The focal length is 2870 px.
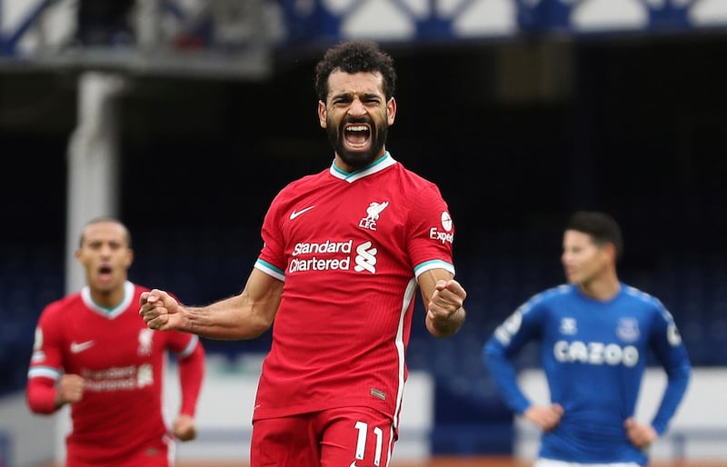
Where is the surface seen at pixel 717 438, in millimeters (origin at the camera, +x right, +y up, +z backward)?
(3193, -1849, -25875)

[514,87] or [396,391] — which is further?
[514,87]

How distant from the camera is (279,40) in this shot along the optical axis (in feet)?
96.5

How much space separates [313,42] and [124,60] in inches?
112

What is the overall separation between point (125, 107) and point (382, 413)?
1148 inches

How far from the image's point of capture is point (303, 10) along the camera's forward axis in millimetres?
29328

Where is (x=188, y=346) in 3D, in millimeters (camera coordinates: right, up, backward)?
(-899, -581, -14734)

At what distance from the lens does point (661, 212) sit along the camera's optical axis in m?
36.0

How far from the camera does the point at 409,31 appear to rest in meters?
28.9

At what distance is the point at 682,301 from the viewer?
1262 inches

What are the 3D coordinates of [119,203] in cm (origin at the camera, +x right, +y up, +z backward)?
(-341, 42, -4003)

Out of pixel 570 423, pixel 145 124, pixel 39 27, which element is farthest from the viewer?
pixel 145 124

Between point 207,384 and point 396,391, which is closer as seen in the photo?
point 396,391

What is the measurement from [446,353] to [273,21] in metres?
4.68

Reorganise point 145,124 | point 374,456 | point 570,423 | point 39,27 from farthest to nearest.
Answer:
1. point 145,124
2. point 39,27
3. point 570,423
4. point 374,456

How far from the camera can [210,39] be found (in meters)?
29.0

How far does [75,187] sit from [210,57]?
201 cm

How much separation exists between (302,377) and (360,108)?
2.96 feet

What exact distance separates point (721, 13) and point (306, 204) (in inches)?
713

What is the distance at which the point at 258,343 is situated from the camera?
32562 millimetres

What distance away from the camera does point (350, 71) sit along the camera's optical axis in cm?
947

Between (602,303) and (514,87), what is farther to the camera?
(514,87)

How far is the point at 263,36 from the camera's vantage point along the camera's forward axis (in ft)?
95.7
